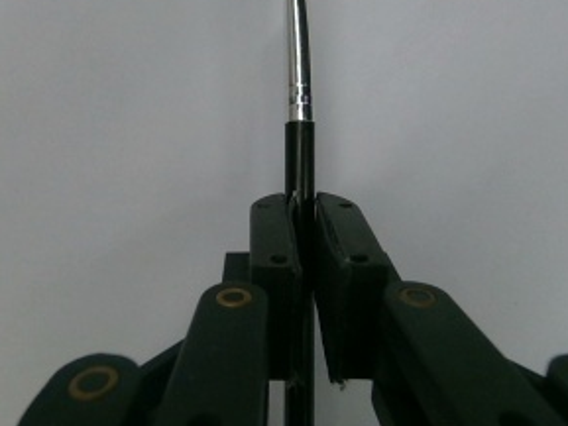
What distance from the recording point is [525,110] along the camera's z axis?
133 mm

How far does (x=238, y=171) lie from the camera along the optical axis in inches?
5.01

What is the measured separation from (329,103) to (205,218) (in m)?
0.05

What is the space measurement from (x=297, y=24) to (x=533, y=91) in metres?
0.08

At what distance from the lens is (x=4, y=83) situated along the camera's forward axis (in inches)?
5.01

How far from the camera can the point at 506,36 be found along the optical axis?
0.14 meters

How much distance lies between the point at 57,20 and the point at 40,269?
0.259 feet

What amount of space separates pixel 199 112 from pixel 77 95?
39 mm

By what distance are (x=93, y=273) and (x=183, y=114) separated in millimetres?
55

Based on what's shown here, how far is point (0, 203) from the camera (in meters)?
0.12

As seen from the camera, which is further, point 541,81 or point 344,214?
point 541,81

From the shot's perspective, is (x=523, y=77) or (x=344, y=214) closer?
(x=344, y=214)

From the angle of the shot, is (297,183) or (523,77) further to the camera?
(523,77)

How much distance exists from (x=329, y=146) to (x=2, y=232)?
101mm

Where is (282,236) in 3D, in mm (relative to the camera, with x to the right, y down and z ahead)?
(-1, 4, 82)

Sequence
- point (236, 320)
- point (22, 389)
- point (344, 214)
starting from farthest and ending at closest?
point (22, 389) → point (344, 214) → point (236, 320)

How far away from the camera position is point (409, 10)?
135mm

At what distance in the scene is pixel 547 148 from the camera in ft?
0.43

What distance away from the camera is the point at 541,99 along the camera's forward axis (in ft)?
0.44

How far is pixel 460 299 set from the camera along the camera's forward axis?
126 mm

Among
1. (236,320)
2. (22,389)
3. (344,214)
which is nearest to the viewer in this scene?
(236,320)

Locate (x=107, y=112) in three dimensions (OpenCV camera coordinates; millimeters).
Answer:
(-55, -31, 128)

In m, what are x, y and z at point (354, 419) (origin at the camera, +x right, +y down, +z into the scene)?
(0.018, 0.053, 0.112)
